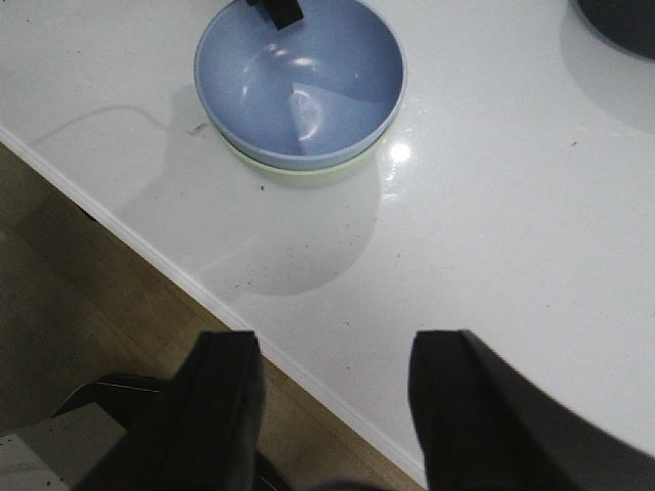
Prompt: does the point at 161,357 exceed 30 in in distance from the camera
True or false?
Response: True

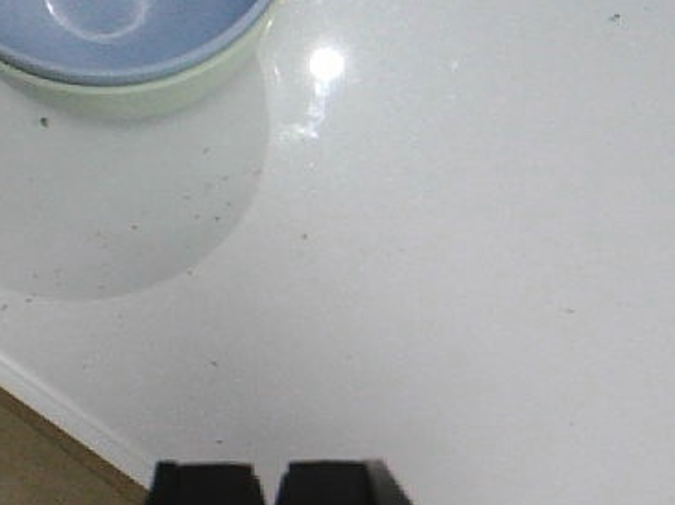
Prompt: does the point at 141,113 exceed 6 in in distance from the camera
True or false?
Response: True

